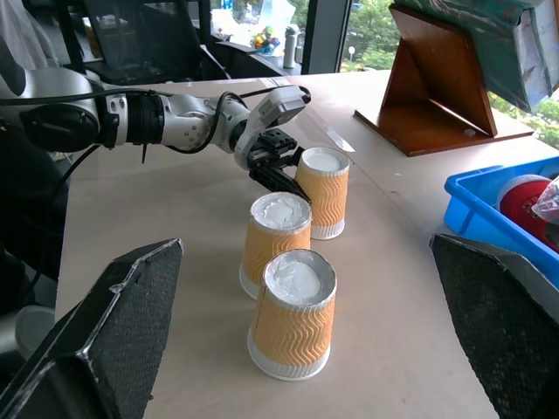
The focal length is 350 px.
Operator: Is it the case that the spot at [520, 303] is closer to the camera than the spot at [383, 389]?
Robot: Yes.
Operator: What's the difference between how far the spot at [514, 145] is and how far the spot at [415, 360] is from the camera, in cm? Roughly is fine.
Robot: 32 cm.
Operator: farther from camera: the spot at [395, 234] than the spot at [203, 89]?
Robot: No.
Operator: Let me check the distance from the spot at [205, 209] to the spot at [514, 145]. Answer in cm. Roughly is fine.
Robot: 56 cm.
